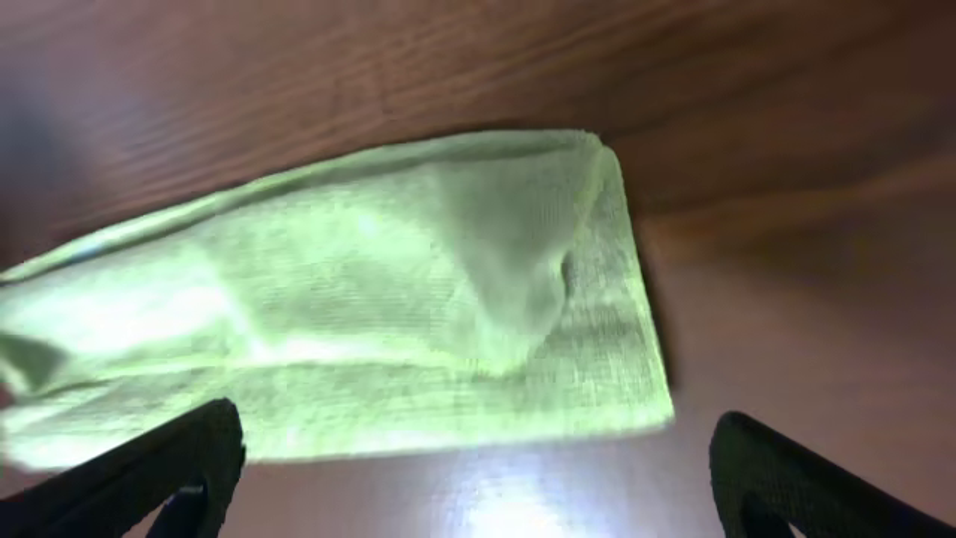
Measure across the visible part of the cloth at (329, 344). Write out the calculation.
Physical size ≈ 12.1 cm
Edges: (314, 165), (339, 455)
Size in pixels = sqrt((339 - 314)^2 + (455 - 165)^2) = 291 px
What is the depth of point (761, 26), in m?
0.151
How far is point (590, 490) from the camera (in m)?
0.170
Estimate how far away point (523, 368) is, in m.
0.171
